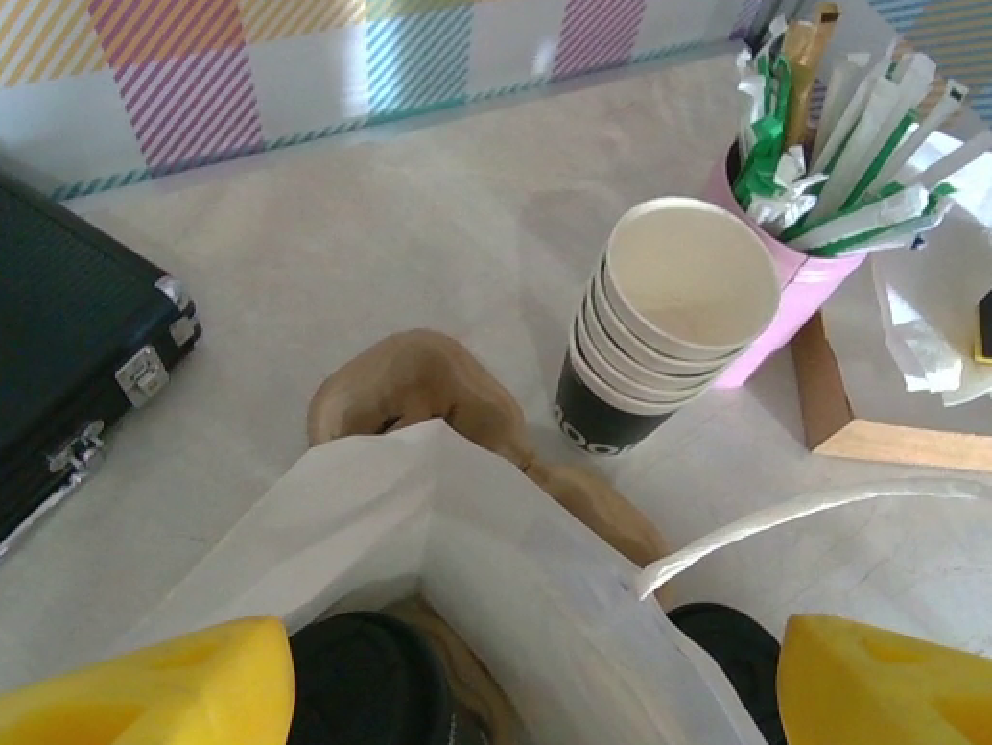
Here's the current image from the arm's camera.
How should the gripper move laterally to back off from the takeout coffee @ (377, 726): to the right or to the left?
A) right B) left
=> A)
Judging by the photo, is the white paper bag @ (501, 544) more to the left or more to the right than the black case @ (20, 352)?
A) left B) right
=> B)
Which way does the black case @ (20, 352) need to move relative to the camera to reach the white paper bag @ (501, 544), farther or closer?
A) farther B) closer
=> B)
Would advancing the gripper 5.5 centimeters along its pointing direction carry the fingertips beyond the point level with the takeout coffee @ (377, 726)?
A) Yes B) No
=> B)
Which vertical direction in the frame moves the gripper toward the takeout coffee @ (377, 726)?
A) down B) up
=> A)
